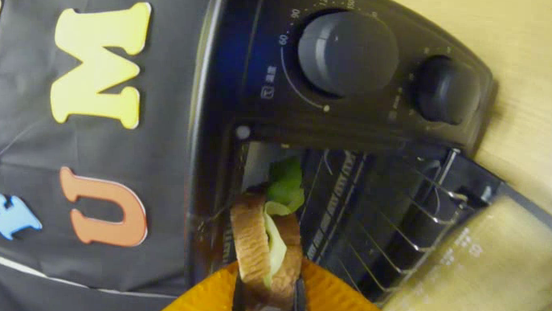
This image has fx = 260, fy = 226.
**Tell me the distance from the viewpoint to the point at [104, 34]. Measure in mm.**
451 mm

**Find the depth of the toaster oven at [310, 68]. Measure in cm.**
9.2 cm

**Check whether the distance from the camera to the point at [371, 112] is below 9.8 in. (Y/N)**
Y

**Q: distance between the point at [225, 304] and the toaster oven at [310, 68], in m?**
0.113 m

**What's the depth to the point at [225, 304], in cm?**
8.8 cm

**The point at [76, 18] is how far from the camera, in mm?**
409 mm

